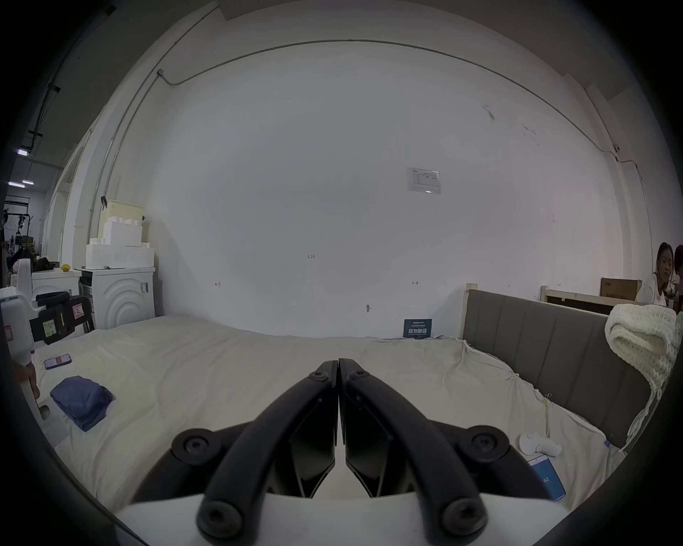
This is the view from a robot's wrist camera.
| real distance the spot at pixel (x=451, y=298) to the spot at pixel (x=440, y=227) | 44.4 cm |
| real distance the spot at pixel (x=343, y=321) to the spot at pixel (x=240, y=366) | 63.9 cm |
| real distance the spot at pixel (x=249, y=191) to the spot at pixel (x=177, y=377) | 113.1 cm |
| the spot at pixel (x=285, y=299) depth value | 117.2 cm |
